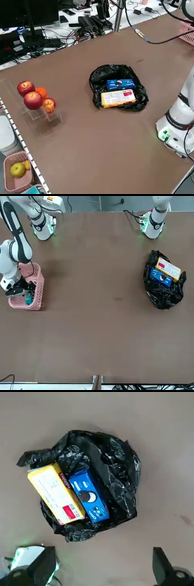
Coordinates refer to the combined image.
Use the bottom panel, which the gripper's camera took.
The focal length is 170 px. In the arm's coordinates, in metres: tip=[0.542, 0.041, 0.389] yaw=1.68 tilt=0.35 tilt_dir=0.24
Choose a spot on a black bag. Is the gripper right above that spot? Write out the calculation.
Black bag: pixel (113, 464)
Where the gripper would land: (106, 462)
Error right in the image ≈ 0.016 m
Error up in the image ≈ -0.006 m
Image right, in the arm's axes = (cos(yaw), sin(yaw)) = (cos(1.68), sin(1.68)) = (-0.109, 0.994)
Image up, in the arm's axes = (-sin(yaw), cos(yaw)) = (-0.994, -0.109)
Move = error right * image right + error up * image up = 0.016 * (-0.109, 0.994) + (-0.006) * (-0.994, -0.109) = (0.004, 0.017) m
Goal = tip + move = (0.542, 0.041) + (0.004, 0.017) = (0.546, 0.058) m
Distance to move = sqrt(0.004^2 + 0.017^2) = 0.017 m
Lined up (within 0.02 m)? 0.017 < 0.02, so yes
